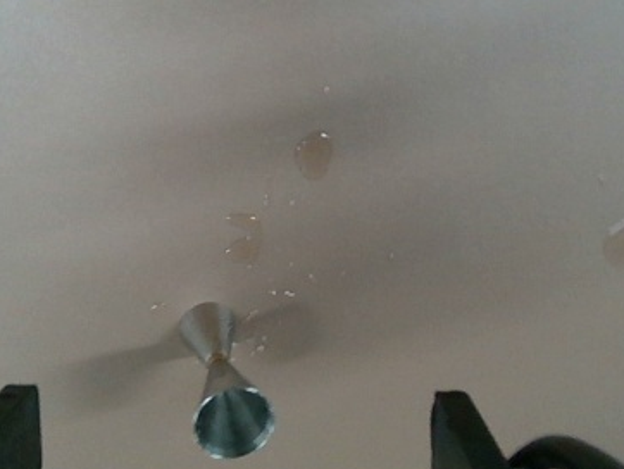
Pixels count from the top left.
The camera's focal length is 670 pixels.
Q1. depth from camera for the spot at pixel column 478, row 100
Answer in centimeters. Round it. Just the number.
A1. 50

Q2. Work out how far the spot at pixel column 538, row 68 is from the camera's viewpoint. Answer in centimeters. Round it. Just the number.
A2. 50

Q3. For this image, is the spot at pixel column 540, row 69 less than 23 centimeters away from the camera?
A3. no

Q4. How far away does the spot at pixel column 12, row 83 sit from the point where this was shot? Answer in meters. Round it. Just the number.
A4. 0.40

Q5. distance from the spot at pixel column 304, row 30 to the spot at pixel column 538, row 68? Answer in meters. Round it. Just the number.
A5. 0.19

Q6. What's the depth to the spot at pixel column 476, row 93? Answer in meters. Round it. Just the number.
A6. 0.50

